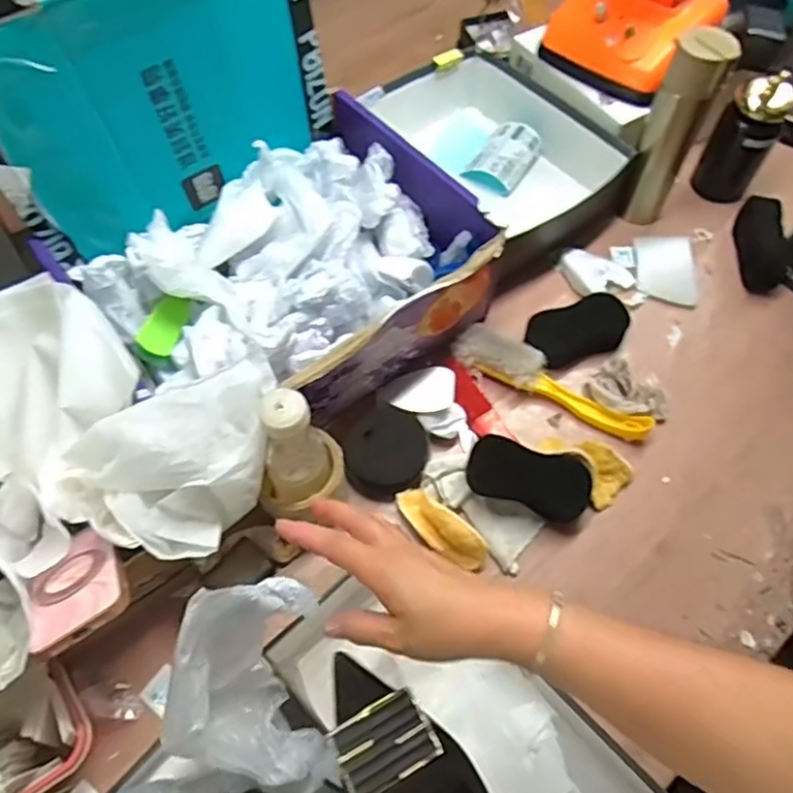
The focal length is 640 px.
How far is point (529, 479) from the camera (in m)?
0.658
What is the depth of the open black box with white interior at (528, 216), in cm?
88.2
